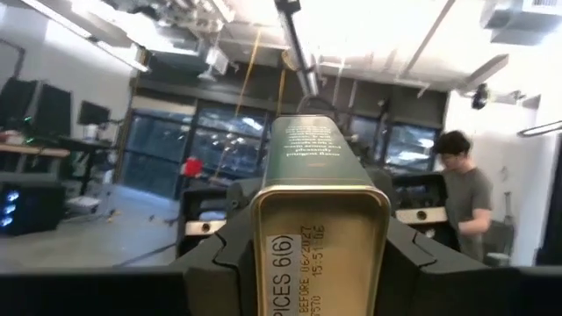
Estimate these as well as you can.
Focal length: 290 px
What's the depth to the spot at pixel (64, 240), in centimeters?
Approximately 299.3 cm.

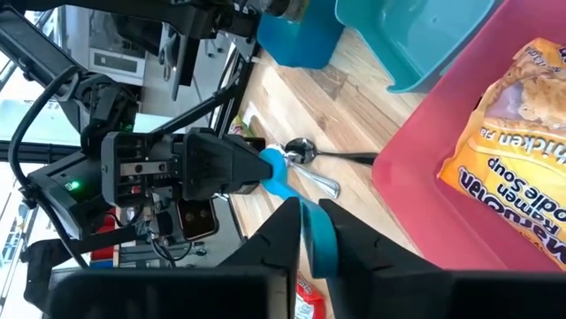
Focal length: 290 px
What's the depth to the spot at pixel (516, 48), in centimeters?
Approximately 18.6 cm.

